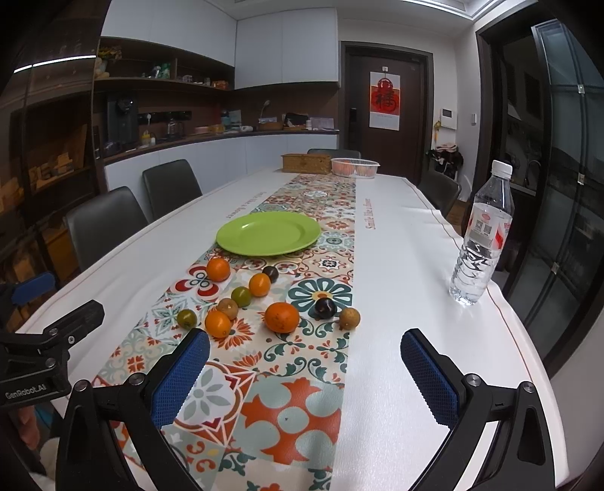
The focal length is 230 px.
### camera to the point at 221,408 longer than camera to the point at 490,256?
no

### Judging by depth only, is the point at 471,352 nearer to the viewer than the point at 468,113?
yes

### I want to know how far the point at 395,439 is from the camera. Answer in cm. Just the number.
14.9

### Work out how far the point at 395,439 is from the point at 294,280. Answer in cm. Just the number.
26.3

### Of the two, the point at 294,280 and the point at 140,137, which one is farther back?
point at 140,137

